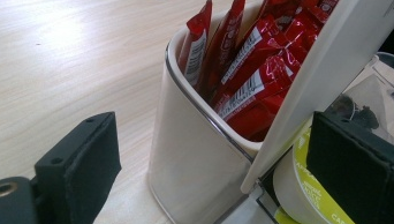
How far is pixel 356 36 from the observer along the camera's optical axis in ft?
0.210

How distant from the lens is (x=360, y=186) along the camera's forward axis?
6.5cm

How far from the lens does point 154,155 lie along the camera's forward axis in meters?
0.180

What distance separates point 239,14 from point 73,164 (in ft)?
0.341

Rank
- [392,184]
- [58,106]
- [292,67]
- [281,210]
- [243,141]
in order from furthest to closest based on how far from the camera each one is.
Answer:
[58,106] → [281,210] → [292,67] → [243,141] → [392,184]

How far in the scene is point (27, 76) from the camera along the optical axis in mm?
253

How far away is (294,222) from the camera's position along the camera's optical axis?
13.7 centimetres

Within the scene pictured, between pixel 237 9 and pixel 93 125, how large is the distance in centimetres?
8.8

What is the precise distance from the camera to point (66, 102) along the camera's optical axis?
0.246 m

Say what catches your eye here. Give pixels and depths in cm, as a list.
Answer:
- white box (185, 162): 13.7 cm

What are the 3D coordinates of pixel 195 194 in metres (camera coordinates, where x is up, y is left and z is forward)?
(-0.048, 0.001, 0.145)

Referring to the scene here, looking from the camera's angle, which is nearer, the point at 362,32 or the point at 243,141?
the point at 362,32

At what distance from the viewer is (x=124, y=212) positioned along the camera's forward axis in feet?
0.647

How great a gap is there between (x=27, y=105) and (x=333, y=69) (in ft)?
0.848

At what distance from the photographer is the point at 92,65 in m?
0.285

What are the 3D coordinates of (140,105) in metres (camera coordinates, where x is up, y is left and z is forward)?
(0.007, 0.060, 0.267)

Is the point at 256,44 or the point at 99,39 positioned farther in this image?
the point at 99,39

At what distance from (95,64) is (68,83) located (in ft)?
0.139
